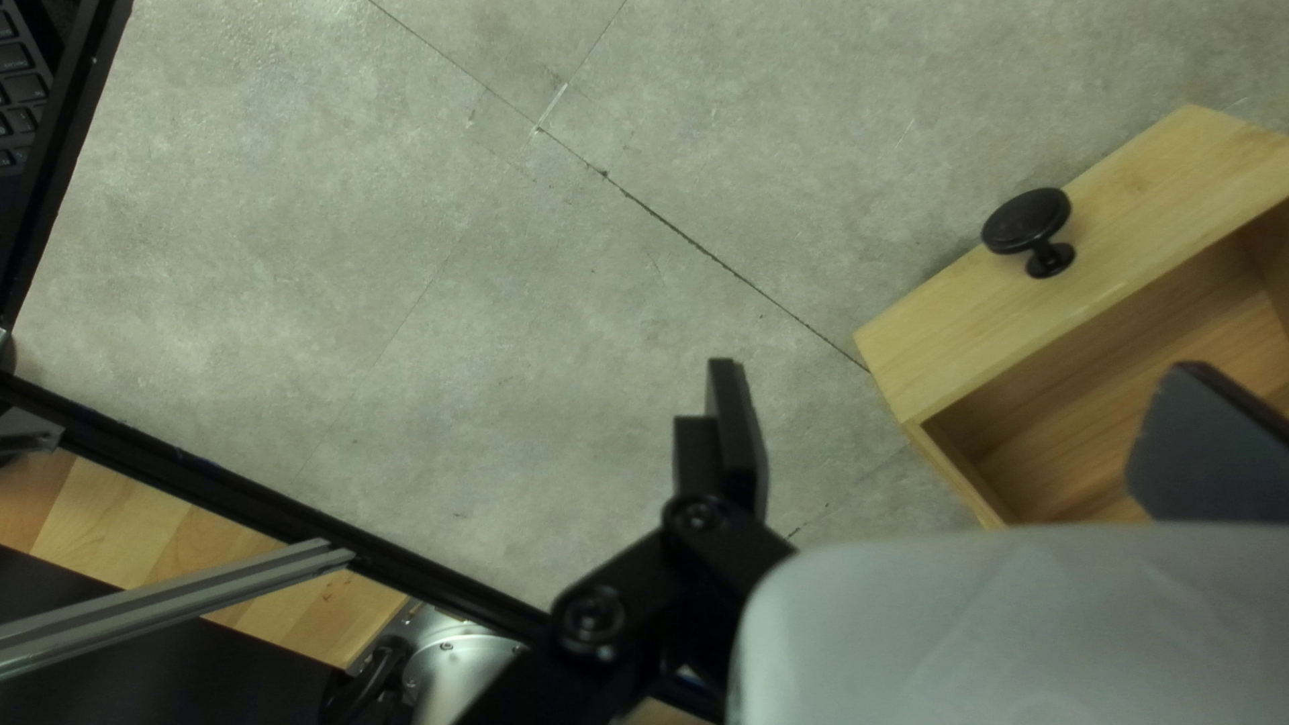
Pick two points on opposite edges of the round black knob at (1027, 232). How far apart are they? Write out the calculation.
Actual size ≈ 3.1 cm
Opposite edges: (1024, 193), (1031, 276)
Size in pixels = √((1031 - 1024)² + (276 - 193)²) = 83 px
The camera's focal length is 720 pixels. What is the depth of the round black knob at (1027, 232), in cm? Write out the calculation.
Depth = focal length × actual size / size in pixels = 720 × 3.1 / 83 = 26.9 cm
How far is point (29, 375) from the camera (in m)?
0.420
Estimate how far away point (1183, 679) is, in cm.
6.4
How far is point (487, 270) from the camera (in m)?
0.394
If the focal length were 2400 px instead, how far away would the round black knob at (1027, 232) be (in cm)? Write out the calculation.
Depth = focal length × actual size / size in pixels = 2400 × 3.1 / 83 = 89.6 cm
